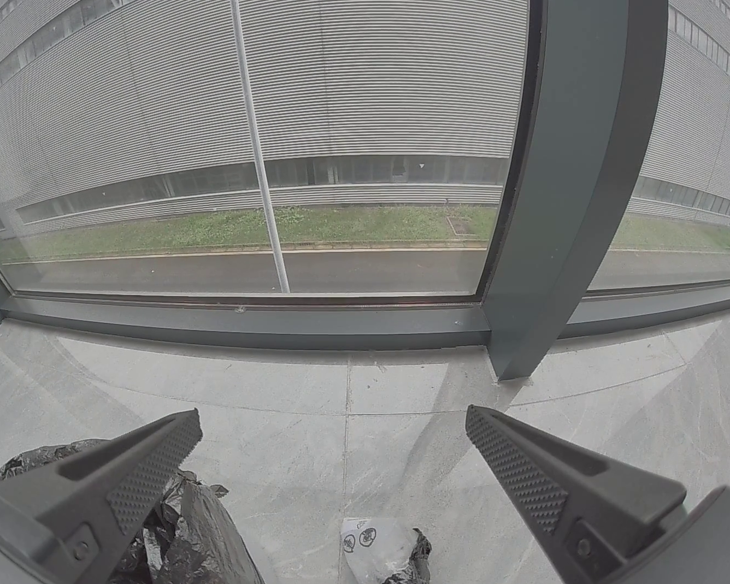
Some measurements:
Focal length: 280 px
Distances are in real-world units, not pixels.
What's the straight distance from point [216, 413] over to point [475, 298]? 51.1 cm
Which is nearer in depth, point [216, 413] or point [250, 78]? Point [250, 78]
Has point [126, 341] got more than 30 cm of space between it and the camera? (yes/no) Yes
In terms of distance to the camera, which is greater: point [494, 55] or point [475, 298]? Point [475, 298]
